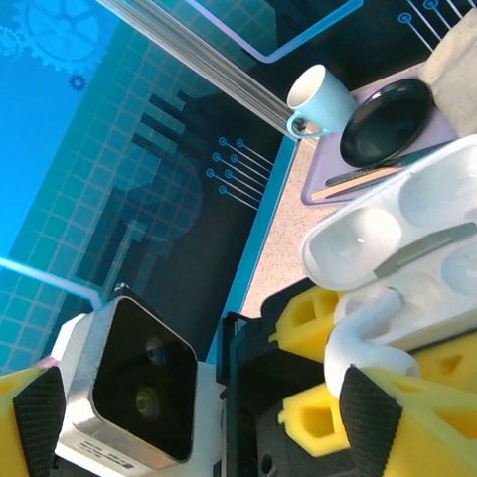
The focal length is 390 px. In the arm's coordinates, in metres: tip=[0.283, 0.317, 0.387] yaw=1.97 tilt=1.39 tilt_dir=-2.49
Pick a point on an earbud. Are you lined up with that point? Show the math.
Earbud: at (362, 336)
Spot straight below the gripper: (310, 422)
Gap right in the picture ~ 0.025 m
Gap up in the picture ~ 0.013 m
Picture right, in the arm's axes = (cos(yaw), sin(yaw)) = (cos(1.97), sin(1.97)) = (-0.389, 0.921)
Picture up, in the arm's axes = (-sin(yaw), cos(yaw)) = (-0.921, -0.389)
Move = gap right * picture right + gap up * picture up = 0.025 * (-0.389, 0.921) + 0.013 * (-0.921, -0.389) = (-0.022, 0.018) m
Target = tip + move = (0.283, 0.317) + (-0.022, 0.018) = (0.261, 0.335) m
Distance to move = sqrt((-0.022)**2 + 0.018**2) = 0.028 m
Lined up (within 0.02 m)? 0.028 >= 0.02, so no
